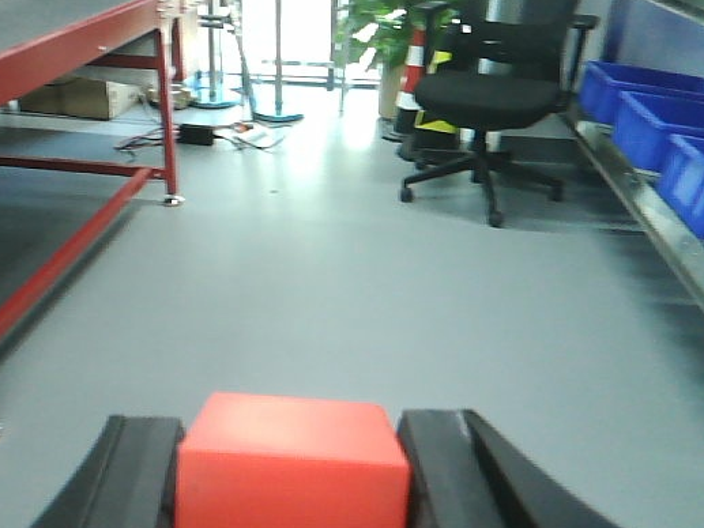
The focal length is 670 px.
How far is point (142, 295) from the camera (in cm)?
203.8
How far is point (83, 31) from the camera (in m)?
1.78
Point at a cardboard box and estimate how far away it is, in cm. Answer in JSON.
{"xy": [102, 105], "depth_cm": 351.1}
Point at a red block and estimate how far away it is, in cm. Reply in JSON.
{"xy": [290, 504], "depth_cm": 9.2}
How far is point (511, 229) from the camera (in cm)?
241.5
